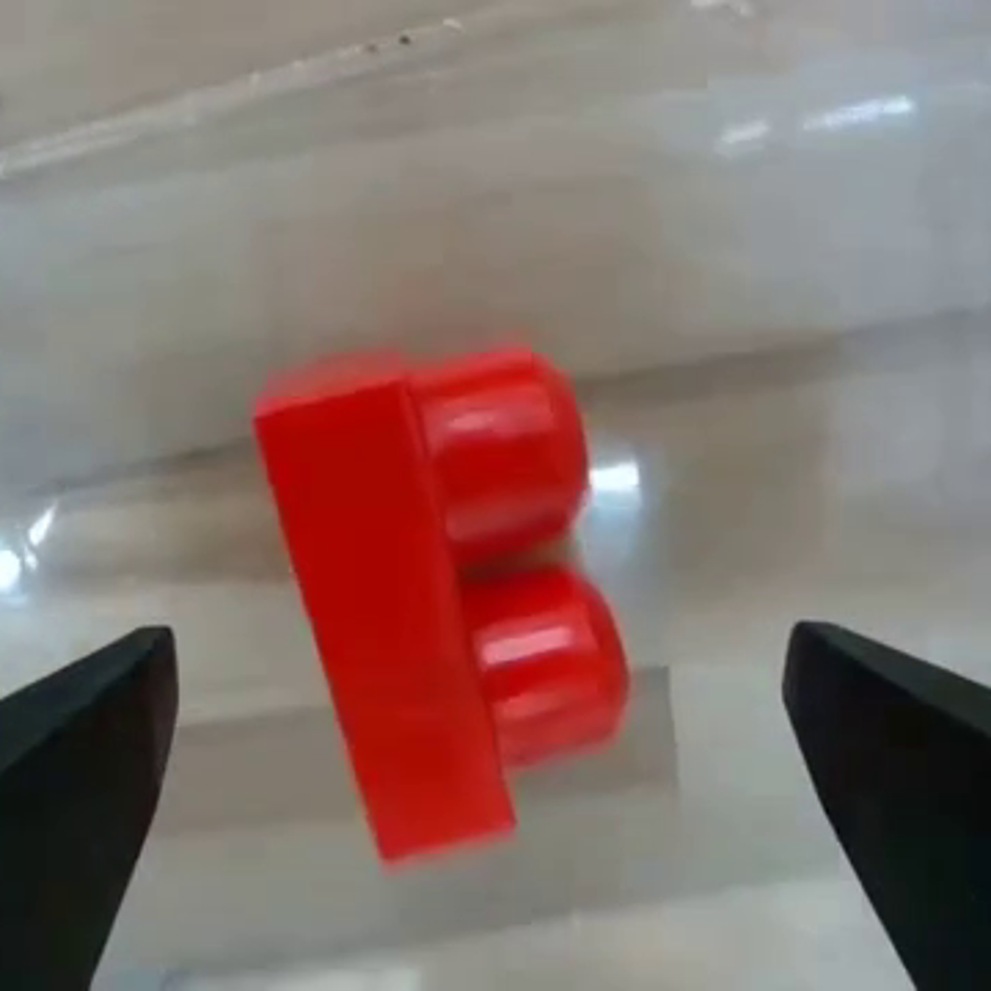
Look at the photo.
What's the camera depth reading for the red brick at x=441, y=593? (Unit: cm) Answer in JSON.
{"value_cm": 10.4}
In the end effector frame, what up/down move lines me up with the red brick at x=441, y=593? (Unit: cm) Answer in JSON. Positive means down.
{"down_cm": -1.0}
